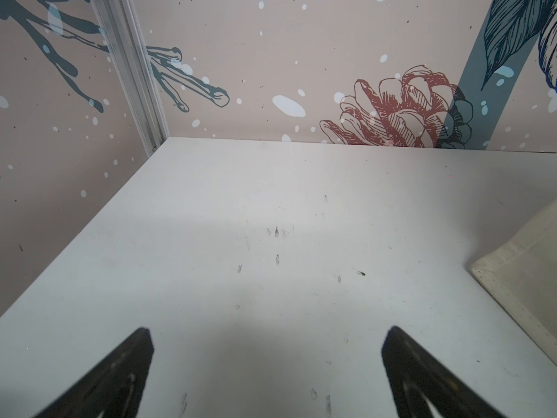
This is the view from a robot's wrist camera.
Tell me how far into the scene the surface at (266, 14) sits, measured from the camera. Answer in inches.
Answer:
14 in
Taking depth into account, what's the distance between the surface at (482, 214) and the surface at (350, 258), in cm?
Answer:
19 cm
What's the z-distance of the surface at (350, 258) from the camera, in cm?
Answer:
25 cm
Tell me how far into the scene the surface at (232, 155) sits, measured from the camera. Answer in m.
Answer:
0.40 m
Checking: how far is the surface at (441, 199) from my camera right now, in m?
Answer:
0.32 m
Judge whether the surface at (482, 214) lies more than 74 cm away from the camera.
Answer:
no
